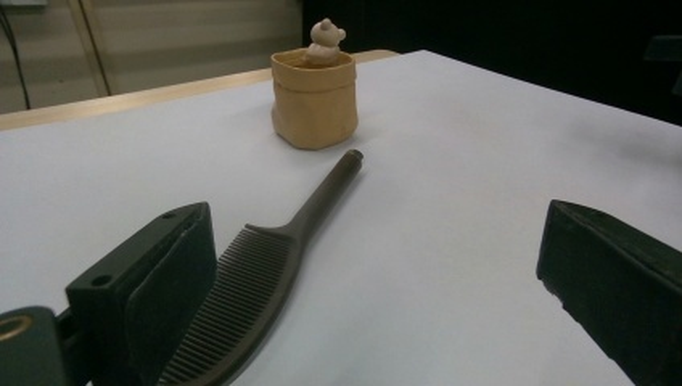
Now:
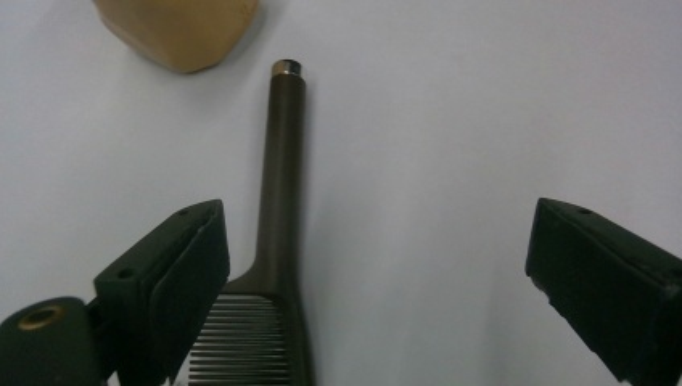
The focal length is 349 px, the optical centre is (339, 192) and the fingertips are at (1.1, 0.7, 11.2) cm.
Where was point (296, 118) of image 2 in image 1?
[348, 174]
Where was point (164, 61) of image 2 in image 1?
[289, 137]
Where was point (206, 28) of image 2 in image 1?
[321, 124]
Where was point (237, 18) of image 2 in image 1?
[338, 130]
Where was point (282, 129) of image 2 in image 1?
[337, 174]
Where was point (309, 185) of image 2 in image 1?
[339, 212]
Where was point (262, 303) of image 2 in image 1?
[282, 242]
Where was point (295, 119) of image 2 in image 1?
[346, 174]
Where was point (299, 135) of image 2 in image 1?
[345, 182]
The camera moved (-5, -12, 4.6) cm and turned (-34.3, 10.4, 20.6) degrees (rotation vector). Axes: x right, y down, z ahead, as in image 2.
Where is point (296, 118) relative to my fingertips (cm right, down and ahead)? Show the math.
Same point in image 1: (348, 174)
Lens distortion: small
With the camera's turn undone = (348, 174) rotated by (34.3, -10.4, -20.6) degrees = (223, -60)
Disparity in y = -60 - 118 = -178 px
Pixels from centre = -60 - 192 = -252 px
Depth = (focal length · move down - pixels from centre · move ahead) / disparity = (349 · (-12) - (-252) · 4.6) / (-178) = (-4188 - (-1159.2)) / (-178) = -3028.8 / (-178) = 17.0 cm
Right of the camera = (x - centre x) · depth / focal length = (296 - 339) · 17.0 / 349 = -2.1 cm
Down from the camera = (y - centre y) · depth / focal length = (118 - 192) · 17.0 / 349 = -3.6 cm
Offset = (right, down, depth) - fingertips = (-2.1, -3.6, 17.0) - (1.1, 0.7, 11.2) = (-3.2, -4.3, 5.8) cm
Between the fingers? no
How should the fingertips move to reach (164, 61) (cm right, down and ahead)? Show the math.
Same point in image 1: (289, 137)
Lens distortion: small
With the camera's turn undone = (289, 137) rotated by (34.3, -10.4, -20.6) degrees = (121, -94)
Disparity in y = -94 - 61 = -155 px
Pixels from centre = -94 - 192 = -286 px
Depth = (focal length · move down - pixels from centre · move ahead) / disparity = (349 · (-12) - (-286) · 4.6) / (-155) = (-4188 - (-1315.6)) / (-155) = -2872.4 / (-155) = 18.5 cm
Right of the camera = (x - centre x) · depth / focal length = (164 - 339) · 18.5 / 349 = -9.3 cm
Down from the camera = (y - centre y) · depth / focal length = (61 - 192) · 18.5 / 349 = -6.9 cm
Offset = (right, down, depth) - fingertips = (-9.3, -6.9, 18.5) - (1.1, 0.7, 11.2) = (-10.4, -7.6, 7.3) cm
Between the fingers? no
